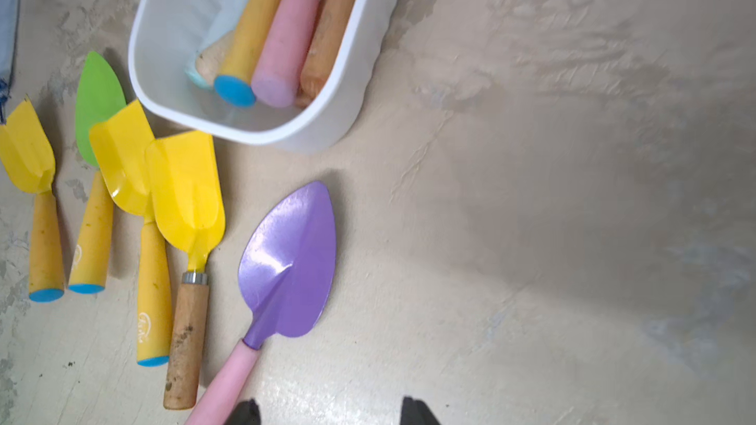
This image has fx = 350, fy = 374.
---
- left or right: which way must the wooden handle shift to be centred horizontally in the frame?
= right
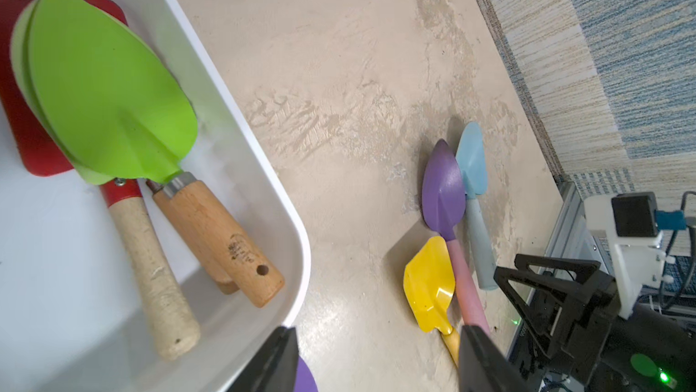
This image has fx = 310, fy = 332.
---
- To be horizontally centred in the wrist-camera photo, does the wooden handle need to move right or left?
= right
